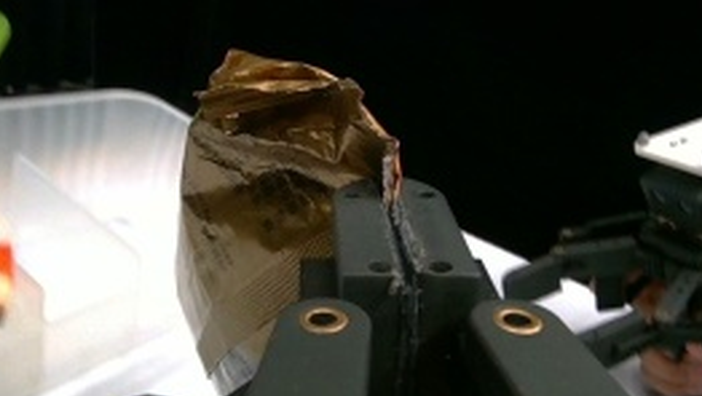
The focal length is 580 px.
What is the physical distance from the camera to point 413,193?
0.114 meters

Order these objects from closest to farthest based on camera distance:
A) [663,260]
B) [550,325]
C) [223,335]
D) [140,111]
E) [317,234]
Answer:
[550,325] < [317,234] < [223,335] < [663,260] < [140,111]

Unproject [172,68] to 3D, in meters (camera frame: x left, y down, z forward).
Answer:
(0.485, -0.353, 1.557)

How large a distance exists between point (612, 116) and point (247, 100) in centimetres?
118.6

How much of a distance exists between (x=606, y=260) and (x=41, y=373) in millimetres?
314

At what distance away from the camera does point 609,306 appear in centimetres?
38.3

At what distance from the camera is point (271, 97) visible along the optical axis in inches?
5.59

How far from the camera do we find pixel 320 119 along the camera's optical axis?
0.460 feet

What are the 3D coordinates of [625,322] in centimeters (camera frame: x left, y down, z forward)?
(-13.7, 6.2, 29.5)

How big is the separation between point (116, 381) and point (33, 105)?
0.170 m

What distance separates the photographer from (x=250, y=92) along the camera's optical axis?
0.472 ft

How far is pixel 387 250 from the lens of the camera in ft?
0.293

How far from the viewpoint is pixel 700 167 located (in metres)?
0.317

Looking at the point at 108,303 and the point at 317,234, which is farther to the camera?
the point at 108,303

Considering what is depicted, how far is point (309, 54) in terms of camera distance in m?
1.511

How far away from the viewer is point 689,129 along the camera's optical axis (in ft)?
1.116

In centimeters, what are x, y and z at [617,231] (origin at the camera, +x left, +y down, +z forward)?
(-16.9, 2.1, 37.5)

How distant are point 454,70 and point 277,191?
124.9 cm

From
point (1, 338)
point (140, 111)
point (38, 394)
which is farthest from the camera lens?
point (140, 111)

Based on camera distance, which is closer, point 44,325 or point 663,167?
point 44,325

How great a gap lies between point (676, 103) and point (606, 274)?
0.921 metres

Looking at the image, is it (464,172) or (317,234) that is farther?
(464,172)
